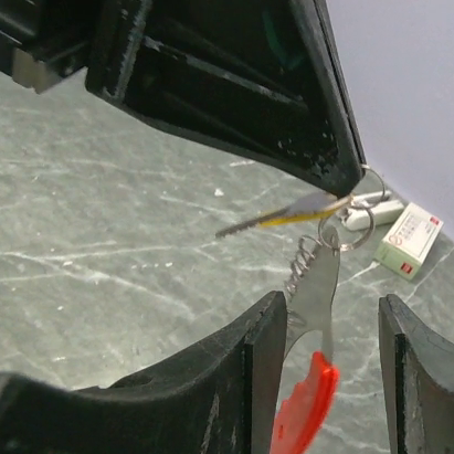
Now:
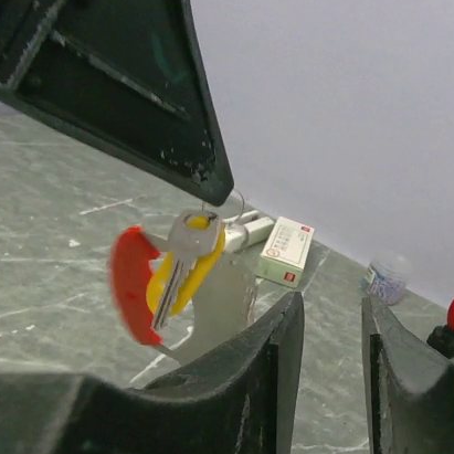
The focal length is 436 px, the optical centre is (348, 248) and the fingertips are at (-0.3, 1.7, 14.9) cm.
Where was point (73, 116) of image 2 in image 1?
[194, 108]
